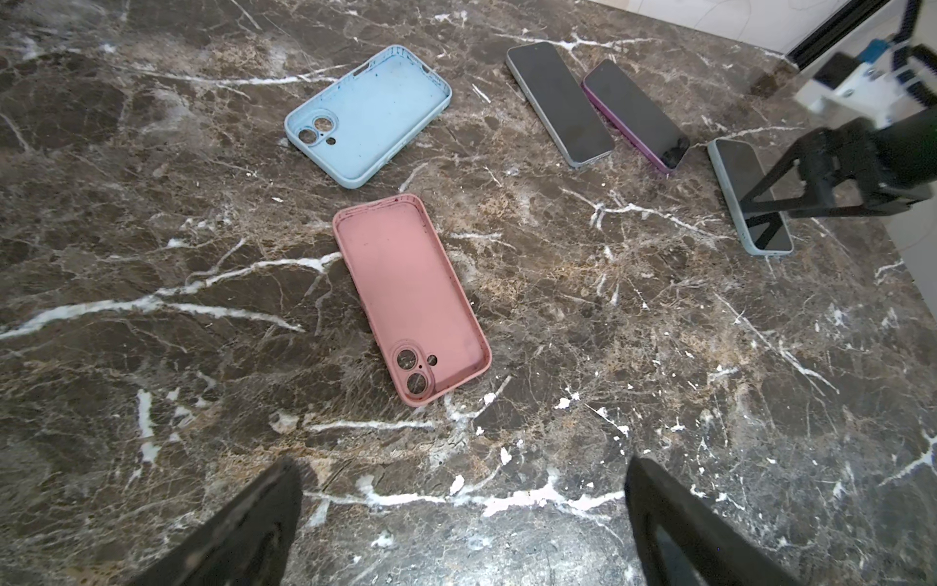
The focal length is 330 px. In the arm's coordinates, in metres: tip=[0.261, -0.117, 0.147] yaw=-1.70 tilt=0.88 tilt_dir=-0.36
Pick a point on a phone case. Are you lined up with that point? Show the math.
Phone case: at (421, 318)
Where the gripper would land, going straight down: (405, 455)
Offset right in the image: about 0.007 m
Offset up in the image: about 0.089 m
Image right, in the arm's axes = (cos(yaw), sin(yaw)) = (cos(-1.70), sin(-1.70)) = (-0.129, -0.992)
Image up, in the arm's axes = (-sin(yaw), cos(yaw)) = (0.992, -0.129)
Move = offset right * image right + offset up * image up = 0.007 * (-0.129, -0.992) + 0.089 * (0.992, -0.129) = (0.087, -0.018) m
Target = tip + move = (0.261, -0.117) + (0.087, -0.018) = (0.348, -0.135) m
Distance to move = sqrt(0.087^2 + (-0.018)^2) = 0.089 m
Lined up (within 0.02 m)? 0.089 >= 0.02, so no
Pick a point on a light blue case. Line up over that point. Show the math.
Light blue case: at (388, 98)
Where the gripper would land, going straight down: (405, 455)
Offset right in the image: about -0.033 m
Offset up in the image: about 0.280 m
Image right, in the arm's axes = (cos(yaw), sin(yaw)) = (cos(-1.70), sin(-1.70)) = (-0.129, -0.992)
Image up, in the arm's axes = (-sin(yaw), cos(yaw)) = (0.992, -0.129)
Move = offset right * image right + offset up * image up = -0.033 * (-0.129, -0.992) + 0.280 * (0.992, -0.129) = (0.282, -0.003) m
Target = tip + move = (0.261, -0.117) + (0.282, -0.003) = (0.543, -0.120) m
Distance to move = sqrt(0.282^2 + (-0.003)^2) = 0.282 m
Lined up before moving (within 0.02 m)? 0.282 >= 0.02, so no
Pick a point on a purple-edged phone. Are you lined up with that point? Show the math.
Purple-edged phone: at (613, 92)
Where the gripper would land, going straight down: (405, 455)
Offset right in the image: about 0.225 m
Offset up in the image: about 0.365 m
Image right, in the arm's axes = (cos(yaw), sin(yaw)) = (cos(-1.70), sin(-1.70)) = (-0.129, -0.992)
Image up, in the arm's axes = (-sin(yaw), cos(yaw)) = (0.992, -0.129)
Move = offset right * image right + offset up * image up = 0.225 * (-0.129, -0.992) + 0.365 * (0.992, -0.129) = (0.333, -0.270) m
Target = tip + move = (0.261, -0.117) + (0.333, -0.270) = (0.594, -0.387) m
Distance to move = sqrt(0.333^2 + (-0.270)^2) = 0.429 m
Lined up (within 0.02 m)? 0.429 >= 0.02, so no
